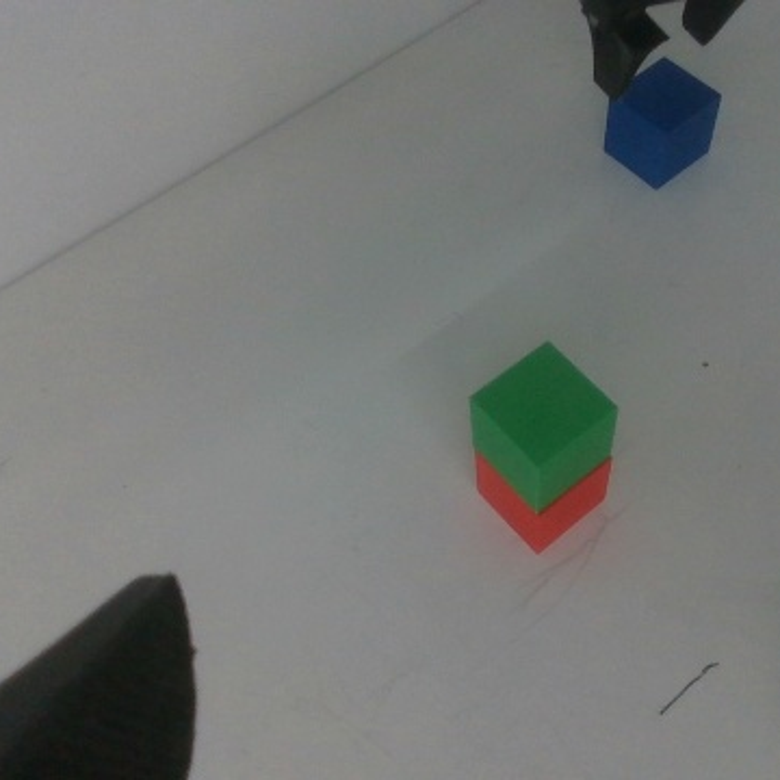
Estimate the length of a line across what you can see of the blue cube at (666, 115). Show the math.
Actual size ≈ 6.9 cm
Edge pixels: (629, 166), (695, 78)
Apparent size = √((695 - 629)² + (166 - 78)²) = 110 px
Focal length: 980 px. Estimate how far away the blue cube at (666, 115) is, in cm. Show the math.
Depth = focal length · actual size / apparent size = 980 · 6.9 / 110 = 61.5 cm
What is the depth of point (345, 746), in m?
0.480
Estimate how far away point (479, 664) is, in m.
0.496
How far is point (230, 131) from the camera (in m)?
0.678
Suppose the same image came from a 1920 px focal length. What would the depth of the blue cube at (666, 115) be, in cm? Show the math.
Depth = focal length · actual size / apparent size = 1920 · 6.9 / 110 = 120.4 cm
